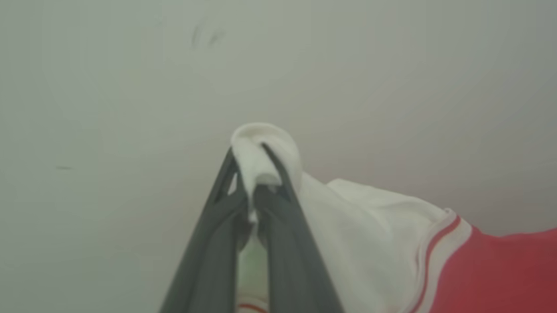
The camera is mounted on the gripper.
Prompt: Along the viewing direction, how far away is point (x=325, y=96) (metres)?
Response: 0.251

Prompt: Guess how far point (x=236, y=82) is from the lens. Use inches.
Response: 9.4

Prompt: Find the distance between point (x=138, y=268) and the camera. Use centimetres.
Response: 31.4

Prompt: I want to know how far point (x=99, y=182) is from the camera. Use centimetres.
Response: 26.6

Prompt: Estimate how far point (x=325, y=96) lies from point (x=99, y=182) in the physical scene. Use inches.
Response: 7.8

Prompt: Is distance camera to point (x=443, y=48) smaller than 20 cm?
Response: No

